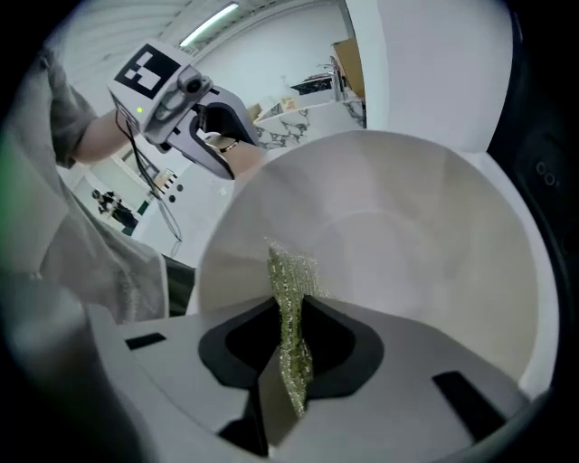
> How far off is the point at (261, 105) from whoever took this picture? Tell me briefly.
Close to 108.2 inches.
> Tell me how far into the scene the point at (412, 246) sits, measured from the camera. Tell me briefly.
Estimated at 5.5 inches.
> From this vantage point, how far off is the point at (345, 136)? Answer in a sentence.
The depth is 5.5 inches.
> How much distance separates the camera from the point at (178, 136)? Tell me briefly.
Close to 4.5 inches.
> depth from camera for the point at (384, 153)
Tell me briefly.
Estimated at 5.5 inches.
